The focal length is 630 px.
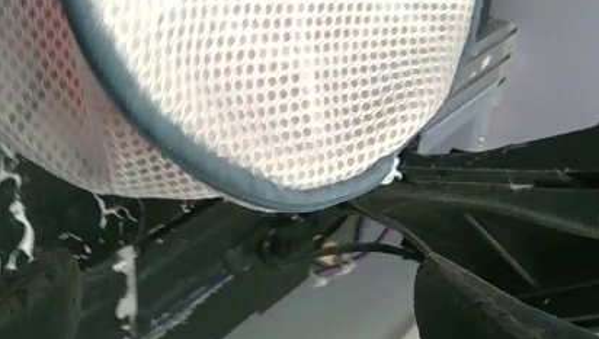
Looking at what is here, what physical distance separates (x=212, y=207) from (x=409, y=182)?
0.658 feet

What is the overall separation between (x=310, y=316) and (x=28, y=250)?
1.064 ft

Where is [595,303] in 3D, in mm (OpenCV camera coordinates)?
(101, 46, 220)

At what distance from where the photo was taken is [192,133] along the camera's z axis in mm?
146

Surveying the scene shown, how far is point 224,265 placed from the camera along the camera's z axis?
419mm

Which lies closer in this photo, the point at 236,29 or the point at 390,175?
the point at 236,29

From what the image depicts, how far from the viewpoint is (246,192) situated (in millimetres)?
161

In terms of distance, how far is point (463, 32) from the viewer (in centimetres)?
22.4

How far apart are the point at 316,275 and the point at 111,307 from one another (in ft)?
0.752

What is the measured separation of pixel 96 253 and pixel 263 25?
7.92 inches

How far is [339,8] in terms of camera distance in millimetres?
183

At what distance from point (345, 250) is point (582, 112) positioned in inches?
13.46

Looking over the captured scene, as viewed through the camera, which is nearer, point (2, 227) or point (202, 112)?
point (202, 112)

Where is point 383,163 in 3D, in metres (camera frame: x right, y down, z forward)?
(0.025, -0.002, 0.196)

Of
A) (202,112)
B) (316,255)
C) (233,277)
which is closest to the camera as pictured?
(202,112)

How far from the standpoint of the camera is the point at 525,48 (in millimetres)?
686

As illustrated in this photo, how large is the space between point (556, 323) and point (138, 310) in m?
0.301

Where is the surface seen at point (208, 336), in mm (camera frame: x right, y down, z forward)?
(-64, 118, 435)

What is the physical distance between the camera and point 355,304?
2.097 ft

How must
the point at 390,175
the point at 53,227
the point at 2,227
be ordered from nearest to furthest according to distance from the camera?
the point at 390,175 → the point at 2,227 → the point at 53,227

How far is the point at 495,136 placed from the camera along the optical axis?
2.463ft

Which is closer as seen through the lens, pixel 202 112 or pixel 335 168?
pixel 202 112

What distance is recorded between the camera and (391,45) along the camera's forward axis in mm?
200
